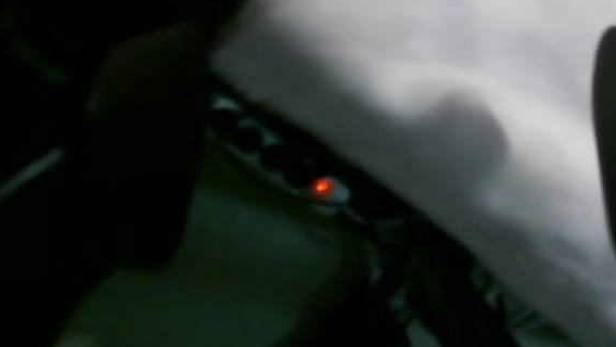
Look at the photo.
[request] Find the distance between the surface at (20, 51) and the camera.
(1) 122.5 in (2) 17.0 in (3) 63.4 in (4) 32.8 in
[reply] 4
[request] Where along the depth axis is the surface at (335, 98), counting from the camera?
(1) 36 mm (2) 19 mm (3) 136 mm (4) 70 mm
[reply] 3
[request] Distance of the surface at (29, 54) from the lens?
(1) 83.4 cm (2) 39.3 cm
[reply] 1
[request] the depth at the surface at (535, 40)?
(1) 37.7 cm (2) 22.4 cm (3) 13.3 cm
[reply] 3
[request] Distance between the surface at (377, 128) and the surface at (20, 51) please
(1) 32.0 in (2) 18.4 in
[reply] 1
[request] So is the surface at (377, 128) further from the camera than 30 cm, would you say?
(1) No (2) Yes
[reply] 1
